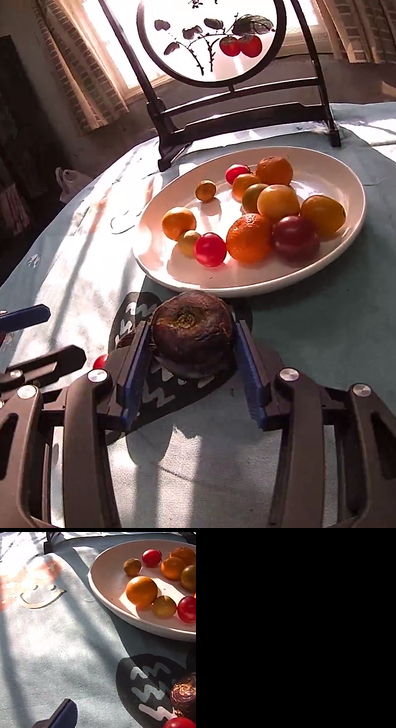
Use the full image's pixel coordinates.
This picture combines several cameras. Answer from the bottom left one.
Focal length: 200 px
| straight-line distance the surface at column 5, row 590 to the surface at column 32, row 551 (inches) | 6 |
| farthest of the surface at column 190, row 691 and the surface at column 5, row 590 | surface at column 5, row 590 |
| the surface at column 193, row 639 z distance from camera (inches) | 7 |
